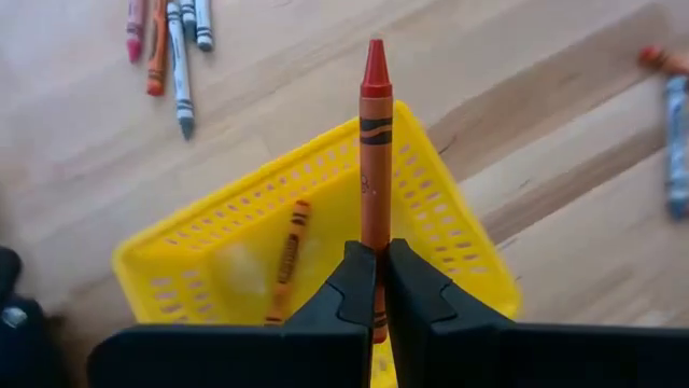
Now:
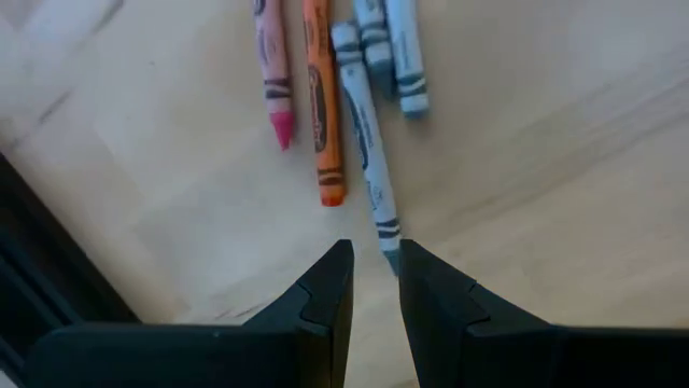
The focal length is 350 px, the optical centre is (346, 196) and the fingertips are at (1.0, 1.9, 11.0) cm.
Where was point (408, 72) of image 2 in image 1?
[201, 25]
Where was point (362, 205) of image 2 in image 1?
[171, 96]
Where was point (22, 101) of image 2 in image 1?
out of view
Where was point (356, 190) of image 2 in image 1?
[169, 85]
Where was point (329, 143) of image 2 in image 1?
[156, 56]
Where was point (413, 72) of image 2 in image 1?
[204, 26]
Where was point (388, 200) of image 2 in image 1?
[185, 88]
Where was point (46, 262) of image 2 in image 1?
out of view
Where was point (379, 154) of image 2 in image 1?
[183, 63]
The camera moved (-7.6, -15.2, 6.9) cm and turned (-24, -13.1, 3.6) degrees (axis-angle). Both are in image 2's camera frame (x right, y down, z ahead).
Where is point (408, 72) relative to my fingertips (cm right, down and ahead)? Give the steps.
Same point in image 1: (201, 25)
Lens distortion: small
With the camera's turn undone = (201, 25) rotated by (24, 13.1, -3.6) degrees = (236, -180)
Shift in y = -180 - 72 = -252 px
Pixels from centre = -180 - 196 = -376 px
Depth = (focal length * move down - pixels from centre * move ahead) / shift = (350 * (-15.2) - (-376) * 6.9) / (-252) = (-5320 - (-2594.4)) / (-252) = -2725.6 / (-252) = 10.8 cm
Right of the camera = (x - centre x) * depth / focal length = (408 - 346) * 10.8 / 350 = 1.9 cm
Down from the camera = (y - centre y) * depth / focal length = (72 - 196) * 10.8 / 350 = -3.8 cm
Offset = (right, down, depth) - fingertips = (1.9, -3.8, 10.8) - (1.0, 1.9, 11.0) = (0.9, -5.7, -0.2) cm
Between the fingers? no
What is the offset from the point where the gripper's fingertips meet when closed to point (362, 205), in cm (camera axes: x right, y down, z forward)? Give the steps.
Same point in image 1: (171, 96)
Lens distortion: small
With the camera's turn undone = (171, 96) rotated by (24, 13.1, -3.6) degrees = (224, -65)
Shift in y = -65 - 205 = -270 px
Pixels from centre = -65 - 196 = -261 px
Depth = (focal length * move down - pixels from centre * move ahead) / shift = (350 * (-15.2) - (-261) * 6.9) / (-270) = (-5320 - (-1800.9)) / (-270) = -3519.1 / (-270) = 13.0 cm
Right of the camera = (x - centre x) * depth / focal length = (362 - 346) * 13.0 / 350 = 0.6 cm
Down from the camera = (y - centre y) * depth / focal length = (205 - 196) * 13.0 / 350 = 0.3 cm
Offset = (right, down, depth) - fingertips = (0.6, 0.3, 13.0) - (1.0, 1.9, 11.0) = (-0.4, -1.6, 2.0) cm
Between the fingers? no
